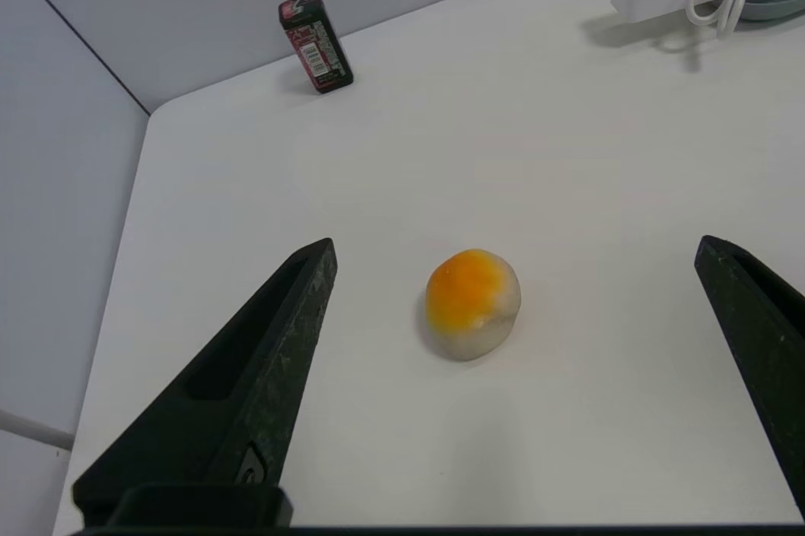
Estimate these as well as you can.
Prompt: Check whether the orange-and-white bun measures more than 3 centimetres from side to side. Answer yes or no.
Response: yes

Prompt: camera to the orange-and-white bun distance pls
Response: 26.9 centimetres

